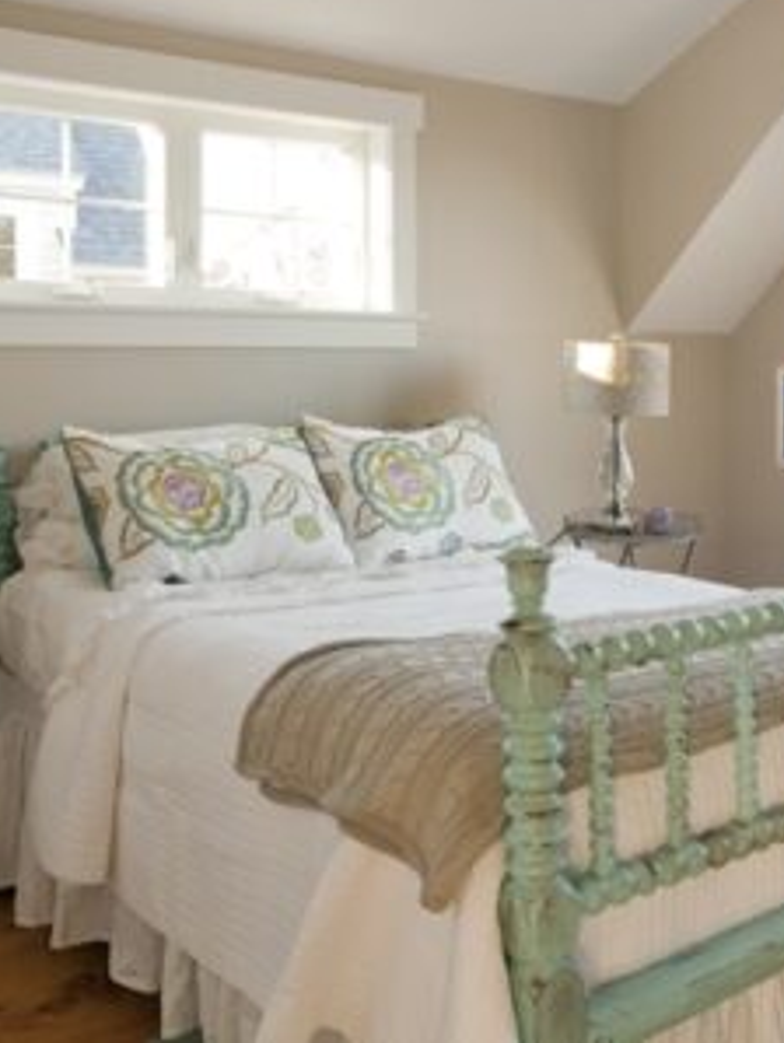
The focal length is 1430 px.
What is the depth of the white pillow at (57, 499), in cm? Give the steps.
Opposite edges: (54, 440), (96, 575)
Actual size ≈ 33.0 cm
Size in pixels = sqrt((96 - 54)^2 + (575 - 440)^2) = 141 px
Distance = focal length * actual size / size in pixels = 1430 * 33.0 / 141 = 334.7 cm
